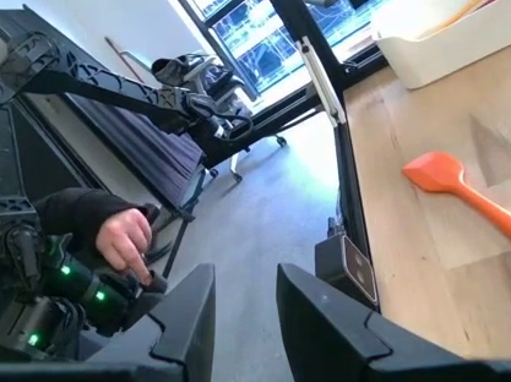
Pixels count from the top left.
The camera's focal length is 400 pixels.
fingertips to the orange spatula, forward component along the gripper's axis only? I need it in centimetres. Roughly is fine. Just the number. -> 25
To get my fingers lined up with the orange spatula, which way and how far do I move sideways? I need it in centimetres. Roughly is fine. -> right: 19
